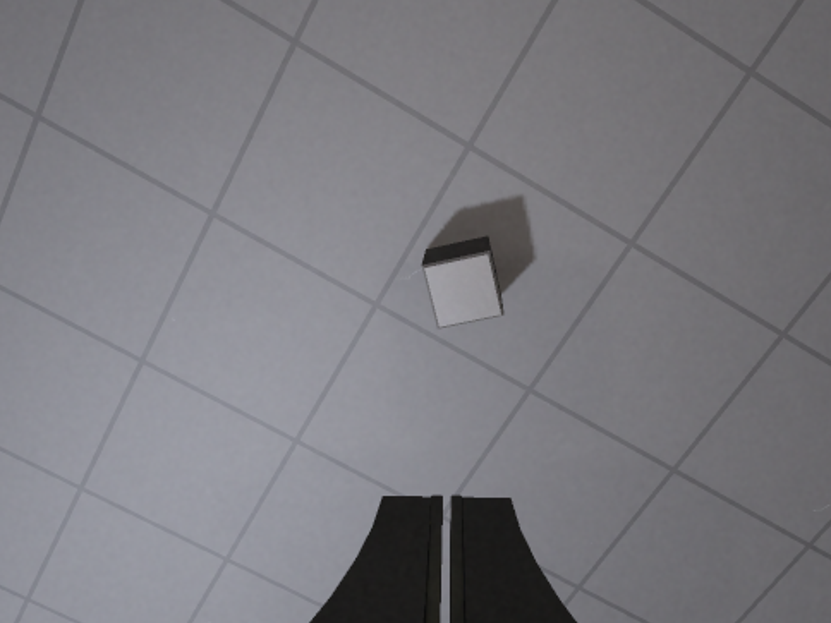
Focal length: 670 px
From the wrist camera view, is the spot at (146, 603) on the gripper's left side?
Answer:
yep
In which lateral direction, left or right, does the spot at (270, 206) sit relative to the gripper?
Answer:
left
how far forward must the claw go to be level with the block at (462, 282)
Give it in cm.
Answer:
9.9 centimeters
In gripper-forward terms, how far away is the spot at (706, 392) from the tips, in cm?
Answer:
11.7 centimeters
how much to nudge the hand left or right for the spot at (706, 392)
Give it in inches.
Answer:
3.3 inches right
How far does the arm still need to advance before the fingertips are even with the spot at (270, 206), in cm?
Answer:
12.1 centimeters
